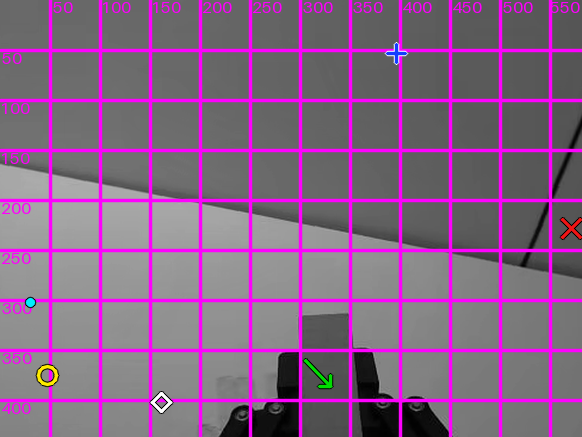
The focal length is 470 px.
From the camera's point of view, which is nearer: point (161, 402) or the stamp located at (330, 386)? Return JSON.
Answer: {"estimate": "stamp located at (330, 386)"}
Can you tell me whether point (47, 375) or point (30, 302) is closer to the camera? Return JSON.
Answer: {"estimate": "point (47, 375)"}
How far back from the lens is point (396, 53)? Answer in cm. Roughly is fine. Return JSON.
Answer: {"estimate_cm": 37}
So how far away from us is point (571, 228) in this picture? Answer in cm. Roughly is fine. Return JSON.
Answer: {"estimate_cm": 40}
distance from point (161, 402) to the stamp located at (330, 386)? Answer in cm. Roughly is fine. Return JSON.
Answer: {"estimate_cm": 22}
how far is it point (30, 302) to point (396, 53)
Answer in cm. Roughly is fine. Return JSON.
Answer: {"estimate_cm": 37}
